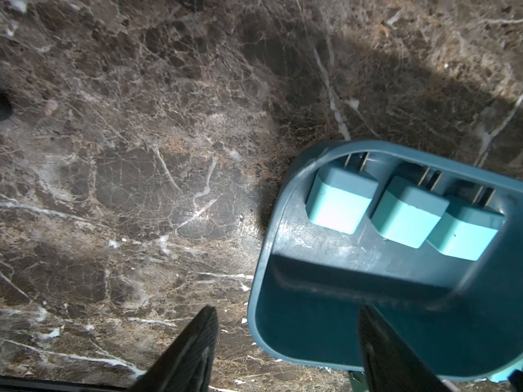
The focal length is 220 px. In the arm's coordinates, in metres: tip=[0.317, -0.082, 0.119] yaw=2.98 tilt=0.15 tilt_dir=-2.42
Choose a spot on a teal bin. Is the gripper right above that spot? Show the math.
Teal bin: at (473, 313)
Where the gripper would land: (274, 210)
Offset right in the picture ≈ 0.196 m
Offset up in the picture ≈ -0.104 m
Picture right, in the arm's axes = (cos(yaw), sin(yaw)) = (cos(2.98), sin(2.98)) = (-0.987, 0.161)
Picture up, in the arm's axes = (-sin(yaw), cos(yaw)) = (-0.161, -0.987)
Move = offset right × picture right + offset up × picture up = 0.196 × (-0.987, 0.161) + (-0.104) × (-0.161, -0.987) = (-0.177, 0.134) m
Goal = tip + move = (0.317, -0.082) + (-0.177, 0.134) = (0.140, 0.052) m
Distance to move = √((-0.177)² + 0.134²) = 0.222 m
Lined up (within 0.02 m)? 0.222 ≥ 0.02, so no
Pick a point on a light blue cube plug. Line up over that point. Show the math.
Light blue cube plug: at (464, 232)
Where the gripper would land: (274, 210)
Offset right in the picture ≈ 0.148 m
Offset up in the picture ≈ -0.007 m
Picture right, in the arm's axes = (cos(yaw), sin(yaw)) = (cos(2.98), sin(2.98)) = (-0.987, 0.161)
Picture up, in the arm's axes = (-sin(yaw), cos(yaw)) = (-0.161, -0.987)
Move = offset right × picture right + offset up × picture up = 0.148 × (-0.987, 0.161) + (-0.007) × (-0.161, -0.987) = (-0.145, 0.031) m
Goal = tip + move = (0.317, -0.082) + (-0.145, 0.031) = (0.172, -0.051) m
Distance to move = √((-0.145)² + 0.031²) = 0.148 m
Lined up before the move (within 0.02 m)? 0.148 ≥ 0.02, so no
